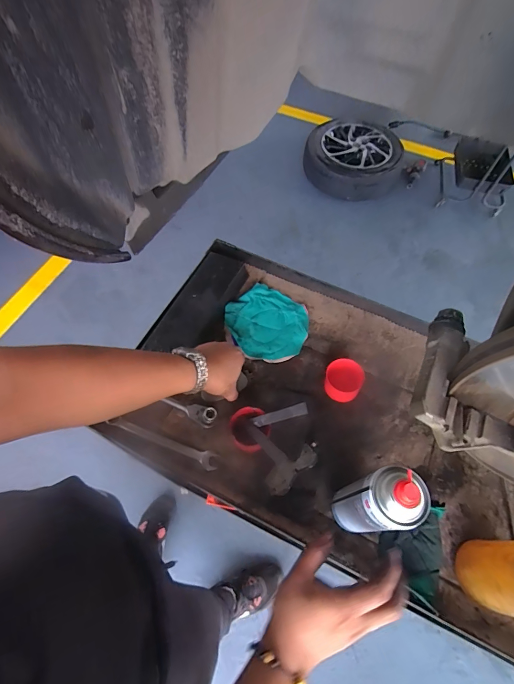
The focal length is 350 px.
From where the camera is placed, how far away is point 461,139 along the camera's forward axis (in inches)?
79.18

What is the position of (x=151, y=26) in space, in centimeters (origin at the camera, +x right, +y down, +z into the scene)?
(-6.0, -17.9, 19.6)

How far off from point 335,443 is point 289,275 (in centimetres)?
35.4

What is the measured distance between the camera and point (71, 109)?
0.540 feet

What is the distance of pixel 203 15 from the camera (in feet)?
0.715

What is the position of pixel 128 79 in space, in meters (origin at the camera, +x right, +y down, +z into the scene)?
(-0.075, -0.152, 0.200)

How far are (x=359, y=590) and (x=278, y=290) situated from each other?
0.547m

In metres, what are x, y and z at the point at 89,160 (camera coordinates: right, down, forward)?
(-0.091, -0.098, 0.187)

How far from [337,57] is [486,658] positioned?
1628 mm

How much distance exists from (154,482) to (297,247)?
4.336ft

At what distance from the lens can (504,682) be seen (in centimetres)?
107.3

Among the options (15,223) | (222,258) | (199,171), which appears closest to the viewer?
(15,223)

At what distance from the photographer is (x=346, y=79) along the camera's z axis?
0.372m

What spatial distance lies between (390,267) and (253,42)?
1714mm

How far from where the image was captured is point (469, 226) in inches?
76.75

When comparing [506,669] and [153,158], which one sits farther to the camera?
[506,669]

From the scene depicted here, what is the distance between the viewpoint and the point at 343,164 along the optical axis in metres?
1.920

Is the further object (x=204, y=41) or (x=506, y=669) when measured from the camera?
(x=506, y=669)

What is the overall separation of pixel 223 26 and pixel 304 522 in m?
0.579

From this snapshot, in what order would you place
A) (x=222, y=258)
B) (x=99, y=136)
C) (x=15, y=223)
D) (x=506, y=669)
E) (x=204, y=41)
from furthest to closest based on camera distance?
(x=506, y=669) → (x=222, y=258) → (x=204, y=41) → (x=99, y=136) → (x=15, y=223)

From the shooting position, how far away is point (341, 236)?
72.92 inches

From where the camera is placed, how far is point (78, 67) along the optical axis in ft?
0.527

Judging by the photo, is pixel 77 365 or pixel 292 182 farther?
pixel 292 182
